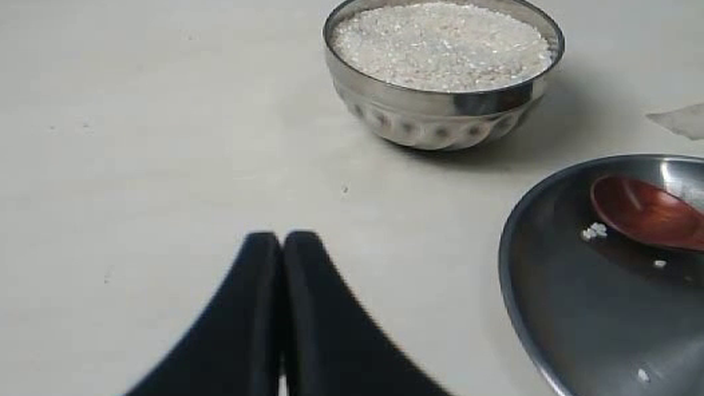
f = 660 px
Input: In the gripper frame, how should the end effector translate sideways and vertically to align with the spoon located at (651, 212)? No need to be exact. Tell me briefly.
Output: Shift 19 centimeters to the right and 10 centimeters down.
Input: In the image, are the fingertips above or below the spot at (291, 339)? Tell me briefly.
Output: The fingertips appear above the spot at (291, 339) in the image.
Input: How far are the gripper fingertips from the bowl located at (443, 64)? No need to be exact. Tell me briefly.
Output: 28 centimeters.
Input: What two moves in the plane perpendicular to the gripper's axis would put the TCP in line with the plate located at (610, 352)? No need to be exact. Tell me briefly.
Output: About 14 centimeters to the right and 13 centimeters down.
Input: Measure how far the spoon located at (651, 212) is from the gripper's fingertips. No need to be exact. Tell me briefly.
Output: That's about 29 centimeters.
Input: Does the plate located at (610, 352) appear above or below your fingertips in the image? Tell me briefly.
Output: In the image, the plate located at (610, 352) is below the fingertips.
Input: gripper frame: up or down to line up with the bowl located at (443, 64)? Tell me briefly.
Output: You'd move down.
